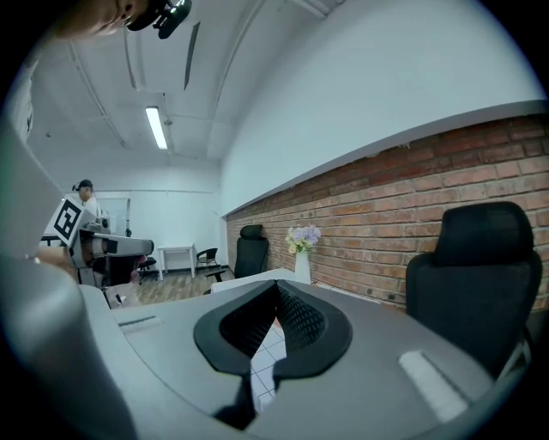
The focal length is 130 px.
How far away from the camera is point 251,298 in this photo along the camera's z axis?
7.1 cm

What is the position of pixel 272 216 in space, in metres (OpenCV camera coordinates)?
(-0.033, -0.011, 1.273)

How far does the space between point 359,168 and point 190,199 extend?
3615 millimetres

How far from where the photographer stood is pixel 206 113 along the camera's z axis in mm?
1790

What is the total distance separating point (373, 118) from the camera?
1.157ft

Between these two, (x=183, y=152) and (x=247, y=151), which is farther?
(x=183, y=152)

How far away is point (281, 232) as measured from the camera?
1127 millimetres

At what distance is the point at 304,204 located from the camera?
0.89m

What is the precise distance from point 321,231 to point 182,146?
3704 millimetres

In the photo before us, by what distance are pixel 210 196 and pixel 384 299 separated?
3744 mm

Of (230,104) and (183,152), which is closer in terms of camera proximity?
(230,104)

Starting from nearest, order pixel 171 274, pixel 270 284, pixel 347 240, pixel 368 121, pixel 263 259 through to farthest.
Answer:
pixel 270 284
pixel 368 121
pixel 347 240
pixel 263 259
pixel 171 274

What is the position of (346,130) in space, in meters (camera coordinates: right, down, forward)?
(0.308, -0.381, 0.463)

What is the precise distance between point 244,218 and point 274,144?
1.31 metres

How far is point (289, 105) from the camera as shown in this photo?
0.79 meters

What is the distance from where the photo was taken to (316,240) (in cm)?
65.5

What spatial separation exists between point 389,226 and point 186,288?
290.9 cm

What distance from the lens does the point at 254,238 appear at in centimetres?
140.4

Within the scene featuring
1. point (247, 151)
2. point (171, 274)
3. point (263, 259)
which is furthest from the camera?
point (171, 274)

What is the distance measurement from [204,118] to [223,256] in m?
3.19

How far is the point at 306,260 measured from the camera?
2.332ft

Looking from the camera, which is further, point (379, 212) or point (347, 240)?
point (347, 240)

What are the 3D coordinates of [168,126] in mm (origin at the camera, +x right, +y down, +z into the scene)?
(-2161, -1825, 1838)
